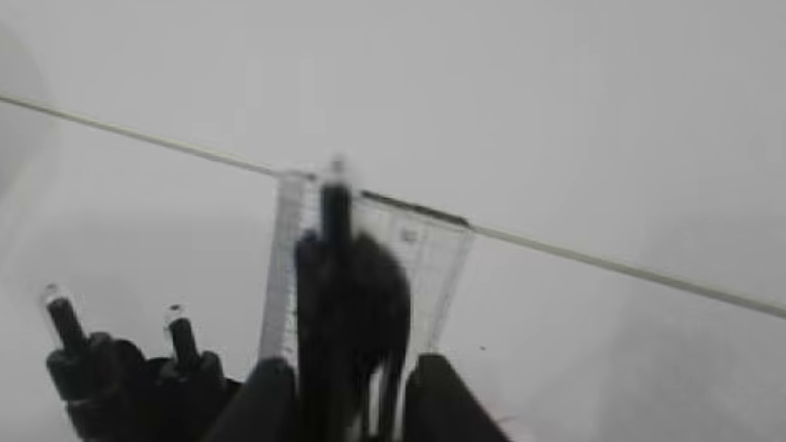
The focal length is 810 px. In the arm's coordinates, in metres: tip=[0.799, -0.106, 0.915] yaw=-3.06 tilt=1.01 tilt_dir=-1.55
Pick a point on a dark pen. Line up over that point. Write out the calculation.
Dark pen: pixel (338, 276)
Where the gripper would land: (348, 380)
Error right in the image ≈ -0.002 m
Error up in the image ≈ 0.007 m
Image right, in the arm's axes = (cos(yaw), sin(yaw)) = (cos(-3.06), sin(-3.06)) = (-0.997, -0.082)
Image up, in the arm's axes = (-sin(yaw), cos(yaw)) = (0.082, -0.997)
Move = error right × image right + error up × image up = -0.002 × (-0.997, -0.082) + 0.007 × (0.082, -0.997) = (0.003, -0.007) m
Target = tip + move = (0.799, -0.106) + (0.003, -0.007) = (0.802, -0.113) m
Length of the move = √(0.003² + (-0.007)²) = 0.008 m
Lined up before moving (within 0.02 m)? 0.008 < 0.02, so yes
